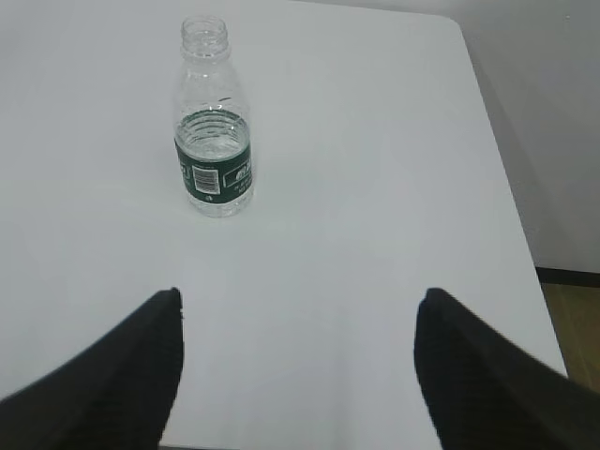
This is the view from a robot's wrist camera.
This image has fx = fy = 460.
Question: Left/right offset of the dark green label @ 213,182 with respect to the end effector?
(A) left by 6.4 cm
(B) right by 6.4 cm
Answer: A

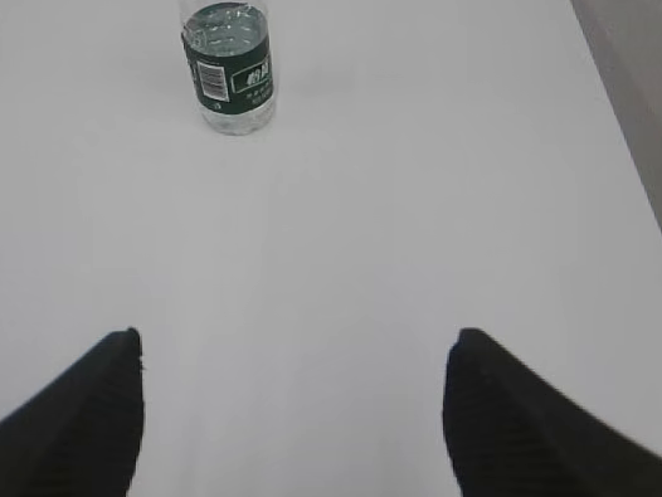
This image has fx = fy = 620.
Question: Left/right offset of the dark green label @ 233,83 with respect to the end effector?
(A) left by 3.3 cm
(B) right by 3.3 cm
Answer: A

